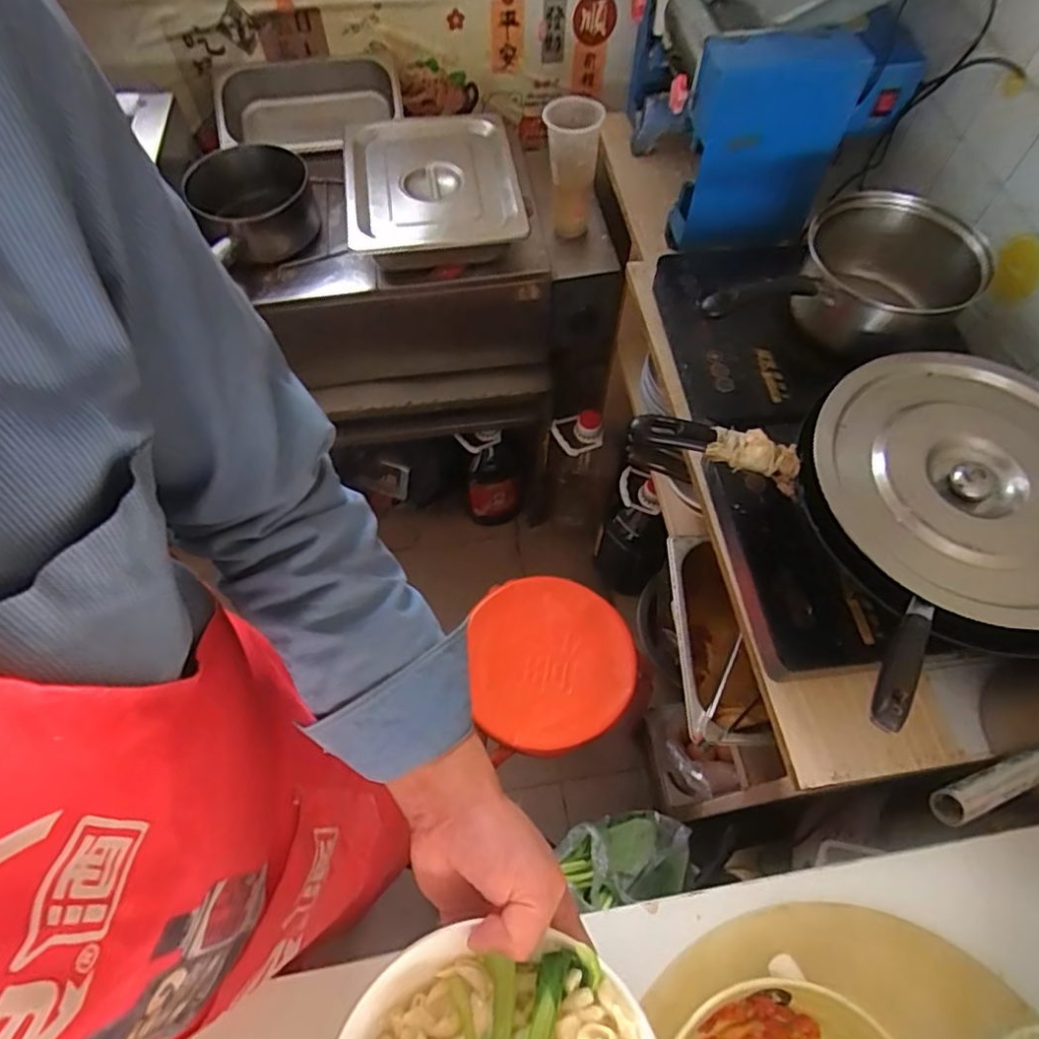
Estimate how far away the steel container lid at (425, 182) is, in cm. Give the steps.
Edges: (345, 200), (525, 201)
Physical span ≈ 28.0 cm
Span in pixels = √((525 − 345)² + (201 − 200)²) = 180 px
Focal length ≈ 610 px
Depth = focal length × physical span ÷ span in pixels = 610 × 28.0 ÷ 180 = 94.9 cm
